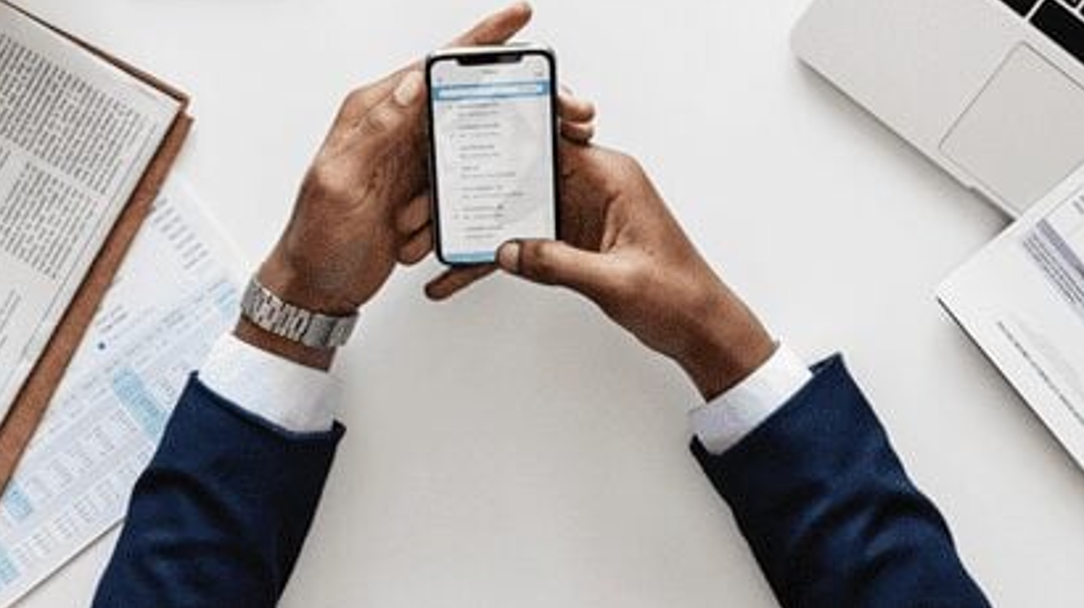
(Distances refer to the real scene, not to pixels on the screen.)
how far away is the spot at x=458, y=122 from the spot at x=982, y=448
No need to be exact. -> Around 36cm
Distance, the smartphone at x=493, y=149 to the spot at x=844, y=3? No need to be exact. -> Around 22cm
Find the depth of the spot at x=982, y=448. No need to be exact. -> Around 112cm
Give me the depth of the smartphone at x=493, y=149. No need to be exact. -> Around 105cm
